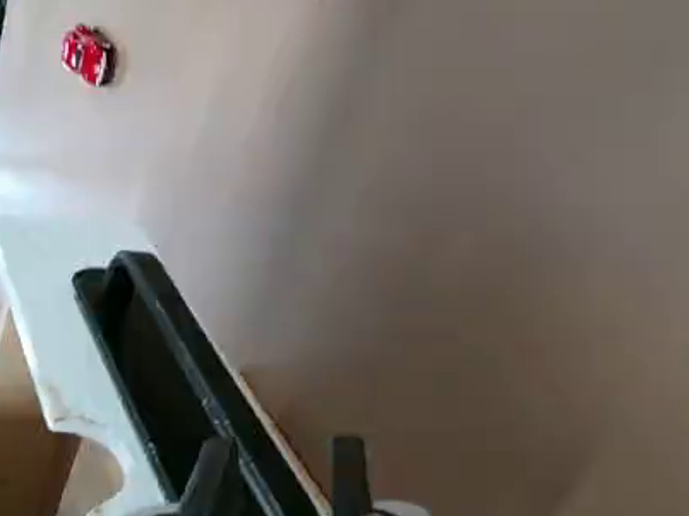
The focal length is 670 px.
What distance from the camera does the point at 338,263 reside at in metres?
0.41

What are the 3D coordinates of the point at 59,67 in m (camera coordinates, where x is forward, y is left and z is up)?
(0.881, 0.390, 0.260)

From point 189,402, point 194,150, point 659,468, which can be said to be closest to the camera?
point 189,402

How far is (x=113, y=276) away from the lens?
0.903ft

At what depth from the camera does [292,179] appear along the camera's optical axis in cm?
45.2

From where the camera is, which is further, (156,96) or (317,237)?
(156,96)

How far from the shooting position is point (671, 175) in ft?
0.84

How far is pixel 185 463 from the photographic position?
8.92 inches

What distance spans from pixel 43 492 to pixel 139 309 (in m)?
0.21

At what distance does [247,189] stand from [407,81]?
0.17 metres

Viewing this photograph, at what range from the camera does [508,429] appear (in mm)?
311

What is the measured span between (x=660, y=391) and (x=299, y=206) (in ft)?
0.83

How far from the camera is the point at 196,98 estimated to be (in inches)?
22.24

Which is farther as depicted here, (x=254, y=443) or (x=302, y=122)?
(x=302, y=122)

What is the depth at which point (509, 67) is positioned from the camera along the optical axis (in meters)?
0.32

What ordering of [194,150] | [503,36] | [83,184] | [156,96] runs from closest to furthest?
1. [503,36]
2. [194,150]
3. [156,96]
4. [83,184]

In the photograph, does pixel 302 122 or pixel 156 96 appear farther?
pixel 156 96

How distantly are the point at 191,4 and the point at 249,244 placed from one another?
245mm

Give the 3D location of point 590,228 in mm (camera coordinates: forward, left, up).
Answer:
(283, -103, 12)

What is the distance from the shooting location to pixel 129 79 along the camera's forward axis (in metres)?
0.69

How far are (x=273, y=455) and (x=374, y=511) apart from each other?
98 millimetres

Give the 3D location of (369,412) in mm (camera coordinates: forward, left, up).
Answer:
(384, -14, -88)

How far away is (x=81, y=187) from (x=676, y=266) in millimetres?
702
